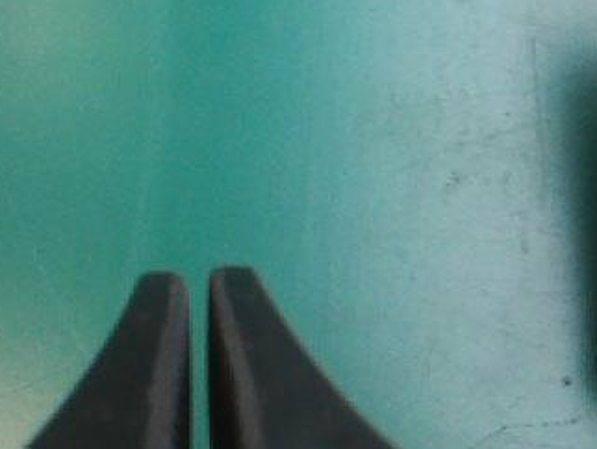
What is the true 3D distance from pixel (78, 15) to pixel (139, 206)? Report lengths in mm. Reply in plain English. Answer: Straight line: 80 millimetres.
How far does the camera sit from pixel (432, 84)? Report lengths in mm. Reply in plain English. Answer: Approximately 366 millimetres.
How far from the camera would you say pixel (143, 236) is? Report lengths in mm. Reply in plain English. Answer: That's 333 millimetres.
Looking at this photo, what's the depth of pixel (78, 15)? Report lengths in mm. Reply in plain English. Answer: Roughly 344 millimetres from the viewpoint.
